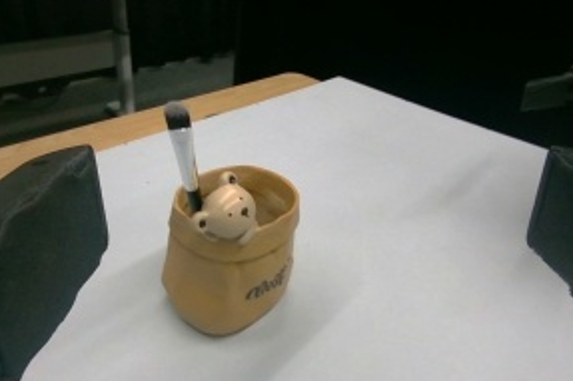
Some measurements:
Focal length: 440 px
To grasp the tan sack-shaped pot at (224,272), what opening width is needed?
75 millimeters
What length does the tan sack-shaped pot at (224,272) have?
106 millimeters
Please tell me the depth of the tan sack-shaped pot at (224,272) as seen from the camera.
241 millimeters
